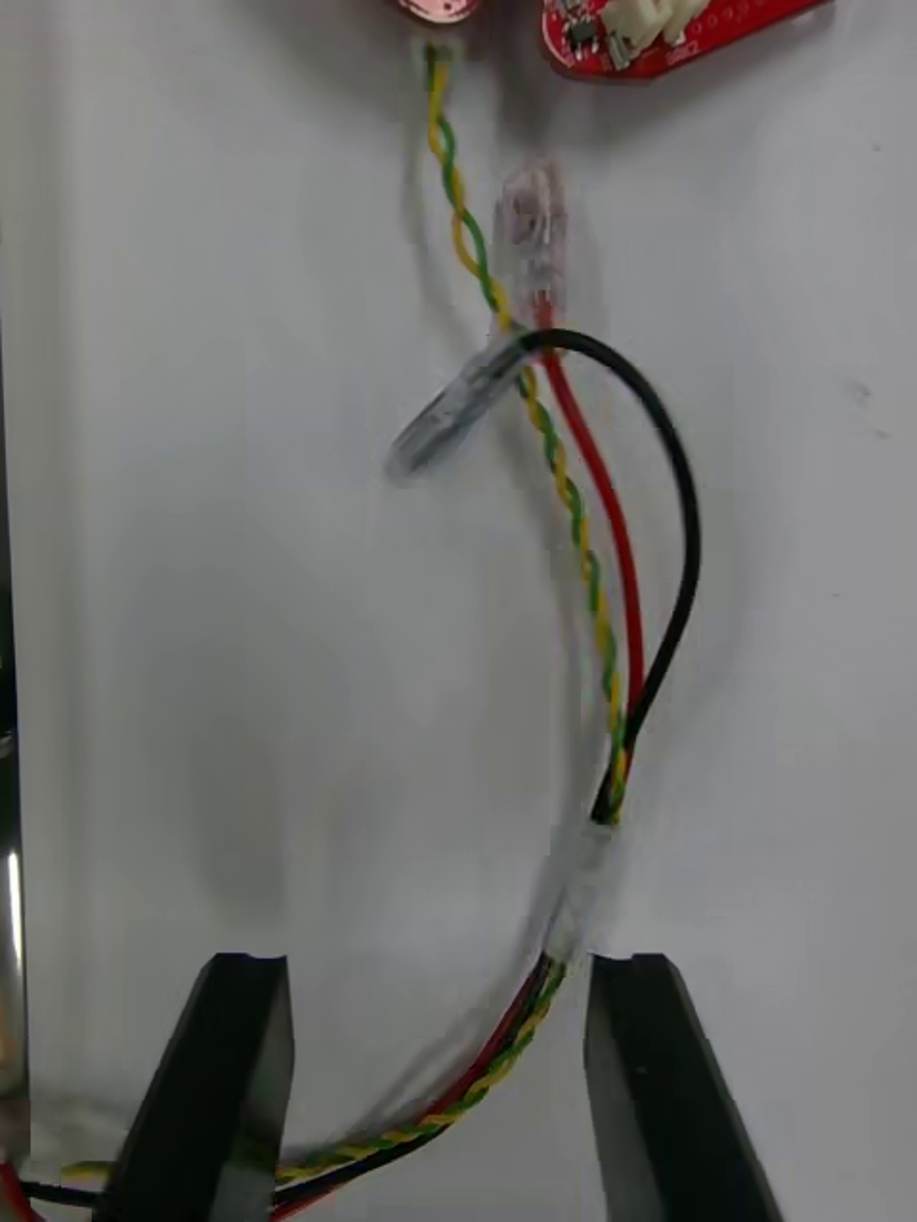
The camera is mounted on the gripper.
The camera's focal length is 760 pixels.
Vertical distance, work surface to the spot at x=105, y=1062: 0.0 cm.
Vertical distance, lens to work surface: 10.2 cm.
